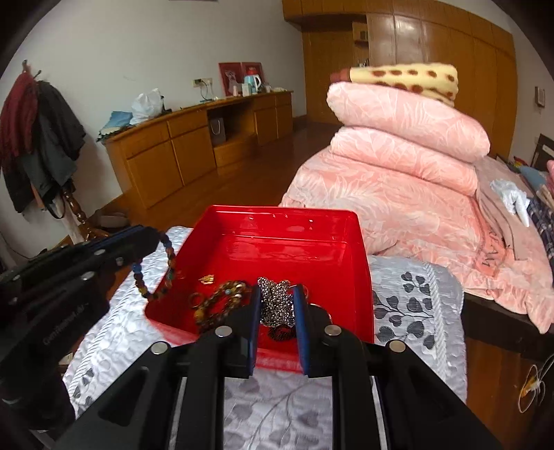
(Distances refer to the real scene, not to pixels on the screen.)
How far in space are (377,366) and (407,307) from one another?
23.8 cm

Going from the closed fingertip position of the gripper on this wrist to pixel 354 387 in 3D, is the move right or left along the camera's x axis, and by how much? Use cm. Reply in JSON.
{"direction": "right", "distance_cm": 2.2}

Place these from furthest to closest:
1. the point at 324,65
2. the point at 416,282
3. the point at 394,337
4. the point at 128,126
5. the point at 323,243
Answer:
1. the point at 324,65
2. the point at 128,126
3. the point at 323,243
4. the point at 416,282
5. the point at 394,337

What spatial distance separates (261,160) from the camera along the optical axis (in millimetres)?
1950

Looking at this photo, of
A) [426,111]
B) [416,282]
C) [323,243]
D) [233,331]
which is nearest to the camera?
[233,331]

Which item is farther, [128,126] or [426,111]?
[128,126]

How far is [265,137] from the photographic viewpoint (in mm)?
2203

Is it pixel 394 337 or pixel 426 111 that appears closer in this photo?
pixel 394 337

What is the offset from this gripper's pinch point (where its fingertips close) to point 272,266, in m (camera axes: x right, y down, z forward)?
(-0.008, 0.010, 0.197)

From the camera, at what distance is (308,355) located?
68mm

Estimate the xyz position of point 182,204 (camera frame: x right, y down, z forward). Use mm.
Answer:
(-671, -228, 1410)

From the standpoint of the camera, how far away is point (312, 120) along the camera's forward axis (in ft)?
11.654

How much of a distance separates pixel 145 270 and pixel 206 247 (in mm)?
131

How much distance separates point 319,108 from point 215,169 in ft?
8.727

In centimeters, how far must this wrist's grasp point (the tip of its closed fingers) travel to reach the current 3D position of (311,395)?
14.9

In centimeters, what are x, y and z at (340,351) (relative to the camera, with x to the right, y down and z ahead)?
(2.3, 4.1, 6.6)

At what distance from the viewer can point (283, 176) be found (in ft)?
5.491

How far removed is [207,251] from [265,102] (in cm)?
218.9

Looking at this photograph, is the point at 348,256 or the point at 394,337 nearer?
the point at 394,337

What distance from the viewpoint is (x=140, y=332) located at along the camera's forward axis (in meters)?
0.240

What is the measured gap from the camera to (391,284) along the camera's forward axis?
0.915 ft

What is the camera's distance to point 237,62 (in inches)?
74.94

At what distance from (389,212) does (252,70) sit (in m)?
2.559

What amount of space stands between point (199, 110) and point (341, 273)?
1.671m

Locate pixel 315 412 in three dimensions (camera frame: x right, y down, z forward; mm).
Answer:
(41, 185, 164)

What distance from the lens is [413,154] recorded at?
0.599 m

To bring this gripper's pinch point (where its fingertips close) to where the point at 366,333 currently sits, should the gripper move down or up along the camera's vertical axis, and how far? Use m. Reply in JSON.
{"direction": "down", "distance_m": 0.062}
